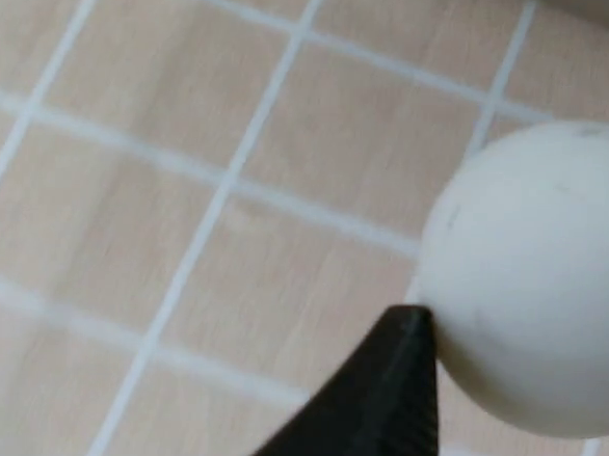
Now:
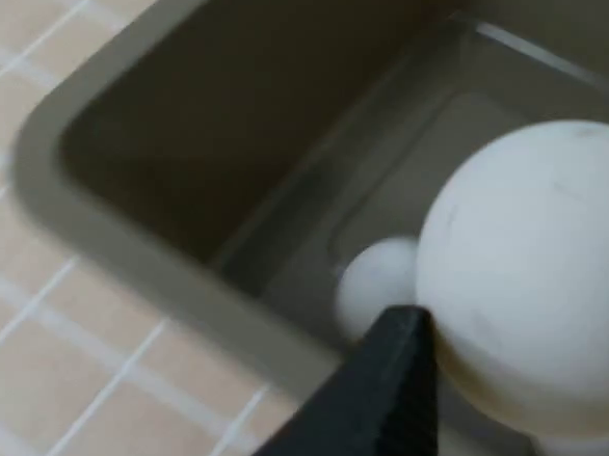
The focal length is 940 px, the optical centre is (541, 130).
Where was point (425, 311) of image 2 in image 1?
on the gripper
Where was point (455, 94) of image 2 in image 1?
out of view
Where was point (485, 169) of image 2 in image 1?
moved
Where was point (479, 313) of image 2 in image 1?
moved
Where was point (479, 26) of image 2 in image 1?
out of view
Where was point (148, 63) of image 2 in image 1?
out of view
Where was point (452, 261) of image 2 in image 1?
moved
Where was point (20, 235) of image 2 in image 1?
out of view
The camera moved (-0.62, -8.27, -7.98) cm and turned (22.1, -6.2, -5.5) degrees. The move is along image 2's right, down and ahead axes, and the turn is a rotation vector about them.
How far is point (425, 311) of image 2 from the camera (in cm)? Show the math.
Match in image 1: it moves with the camera, so can't triangulate
Depth by eye ≈ 11.2 cm
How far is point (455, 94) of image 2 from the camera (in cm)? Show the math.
Match in image 1: out of view, so can't triangulate
Depth by eye ≈ 41.9 cm
